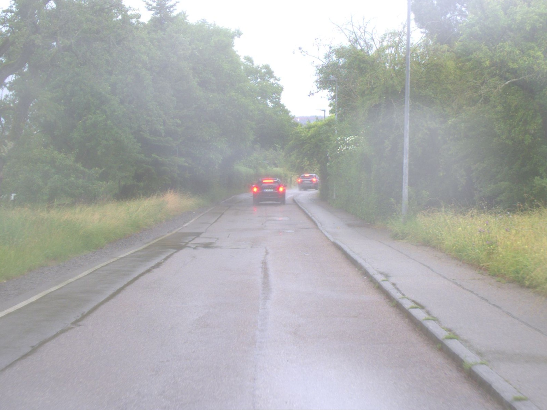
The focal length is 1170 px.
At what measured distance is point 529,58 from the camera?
2521 centimetres

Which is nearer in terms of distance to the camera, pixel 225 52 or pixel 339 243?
pixel 339 243

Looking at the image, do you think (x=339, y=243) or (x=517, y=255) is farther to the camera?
(x=339, y=243)

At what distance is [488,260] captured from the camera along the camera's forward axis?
61.6ft

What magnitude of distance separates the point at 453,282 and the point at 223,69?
48296 mm

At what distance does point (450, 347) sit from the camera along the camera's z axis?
10.6 metres

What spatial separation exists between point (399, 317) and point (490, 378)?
4548 mm

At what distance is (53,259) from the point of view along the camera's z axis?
73.2 ft

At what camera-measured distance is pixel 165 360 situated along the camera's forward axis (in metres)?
10.5

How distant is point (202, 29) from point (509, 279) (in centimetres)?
4809

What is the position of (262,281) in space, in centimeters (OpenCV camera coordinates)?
(-17, 118, 1814)

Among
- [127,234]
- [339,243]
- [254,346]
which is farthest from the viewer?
[127,234]

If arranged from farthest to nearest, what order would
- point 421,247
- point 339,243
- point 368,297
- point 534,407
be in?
1. point 339,243
2. point 421,247
3. point 368,297
4. point 534,407

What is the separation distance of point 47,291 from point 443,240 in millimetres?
9817

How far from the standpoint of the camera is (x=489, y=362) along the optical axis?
950 centimetres

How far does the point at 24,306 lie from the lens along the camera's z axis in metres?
14.9

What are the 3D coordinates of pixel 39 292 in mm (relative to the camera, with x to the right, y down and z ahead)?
(-3379, 1250, 16927)

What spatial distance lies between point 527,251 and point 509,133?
38.6 feet

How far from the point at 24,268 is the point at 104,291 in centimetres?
333

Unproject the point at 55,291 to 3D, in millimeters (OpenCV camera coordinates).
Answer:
(-3138, 1244, 16902)

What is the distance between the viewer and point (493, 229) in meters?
21.0

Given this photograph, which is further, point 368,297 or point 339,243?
point 339,243

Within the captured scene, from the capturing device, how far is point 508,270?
17083 mm
